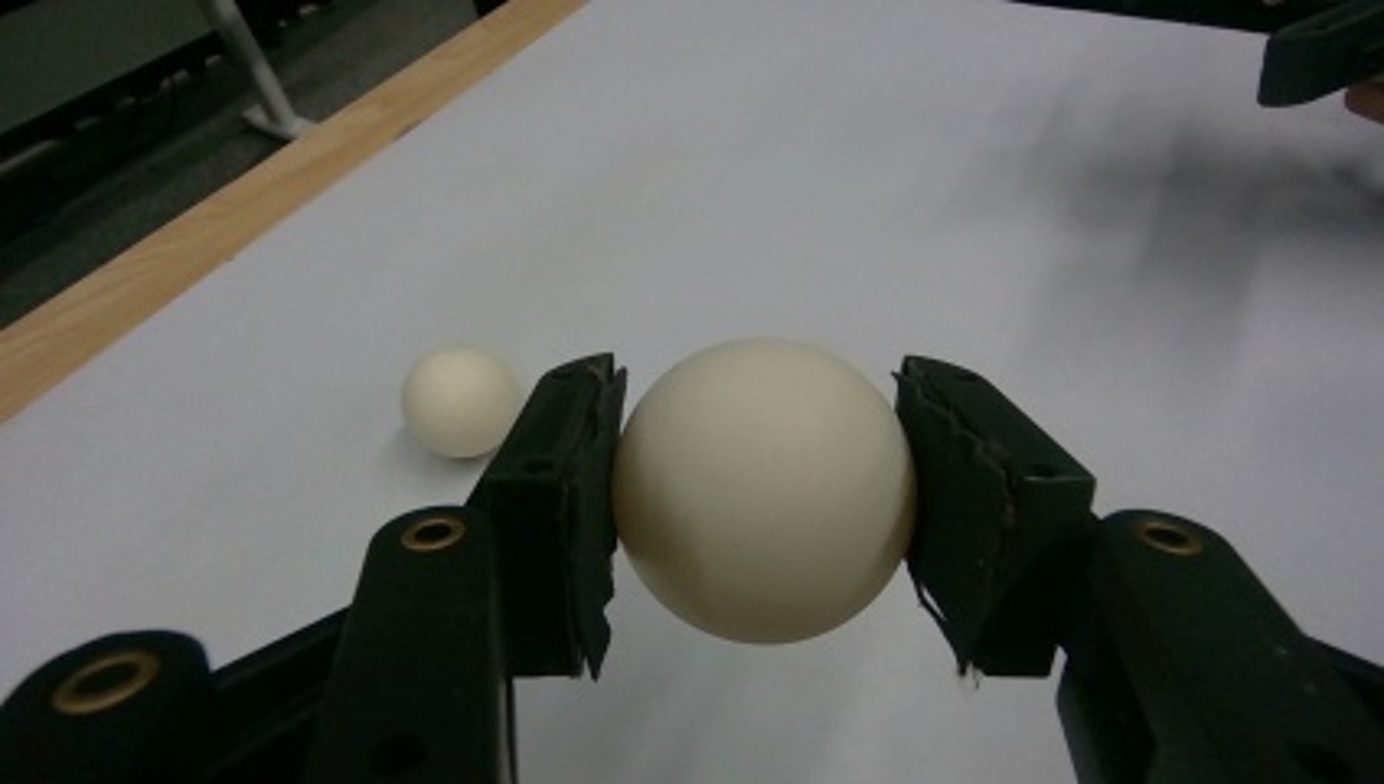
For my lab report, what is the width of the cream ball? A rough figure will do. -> 3 centimeters
